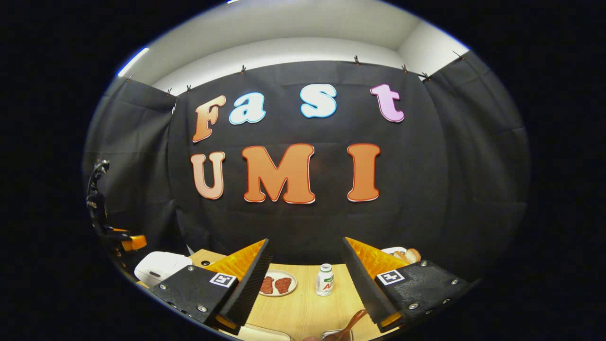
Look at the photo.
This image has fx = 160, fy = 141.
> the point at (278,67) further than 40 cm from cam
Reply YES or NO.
YES
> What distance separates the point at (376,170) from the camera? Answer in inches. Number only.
26.1
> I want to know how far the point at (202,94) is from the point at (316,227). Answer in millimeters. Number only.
1233
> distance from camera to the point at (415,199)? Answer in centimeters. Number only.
63.5
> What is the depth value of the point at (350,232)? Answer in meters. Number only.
0.679
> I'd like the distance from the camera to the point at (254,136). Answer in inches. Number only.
28.5
